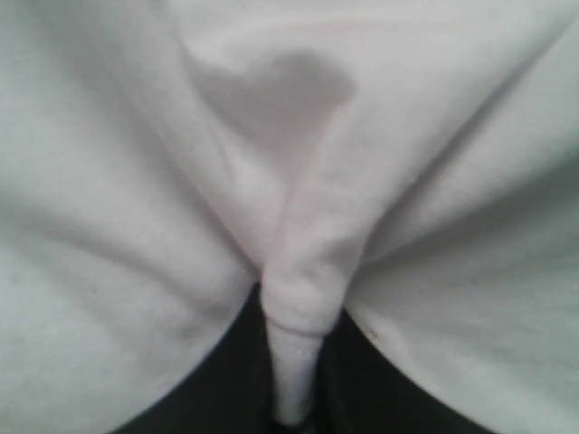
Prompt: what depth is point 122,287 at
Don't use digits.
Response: Eleven centimetres.

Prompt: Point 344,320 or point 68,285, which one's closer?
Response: Point 344,320.

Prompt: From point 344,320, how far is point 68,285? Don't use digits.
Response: Seven centimetres.

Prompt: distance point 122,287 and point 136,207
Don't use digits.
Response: Two centimetres.

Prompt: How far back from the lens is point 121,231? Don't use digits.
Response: Eleven centimetres.

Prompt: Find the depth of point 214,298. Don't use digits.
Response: Twelve centimetres.

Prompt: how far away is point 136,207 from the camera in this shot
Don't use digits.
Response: Eleven centimetres.

